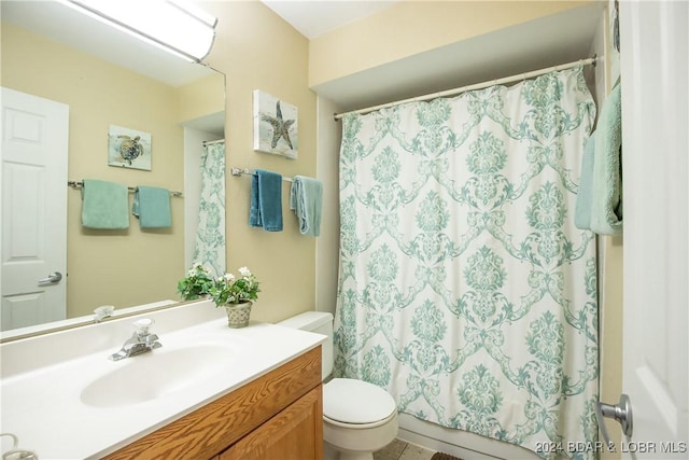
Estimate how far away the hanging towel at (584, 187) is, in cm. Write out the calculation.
Opposite edges: (587, 138), (583, 230)
Real size ≈ 34.6 cm
Size in the image = √((587 − 583)² + (230 − 138)²) = 92 px
Focal length ≈ 290 px
Depth = focal length × real size / size in the image = 290 × 34.6 / 92 = 109.1 cm
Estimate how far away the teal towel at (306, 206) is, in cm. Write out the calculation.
Opposite edges: (308, 176), (305, 235)
Real size ≈ 33.5 cm
Size in the image = √((308 − 305)² + (235 − 176)²) = 59 px
Depth = focal length × real size / size in the image = 290 × 33.5 / 59 = 164.7 cm
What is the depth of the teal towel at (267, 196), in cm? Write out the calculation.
Opposite edges: (266, 170), (266, 231)
Real size ≈ 30.1 cm
Size in the image = 231 − 170 = 61 px
Depth = focal length × real size / size in the image = 290 × 30.1 / 61 = 143.1 cm
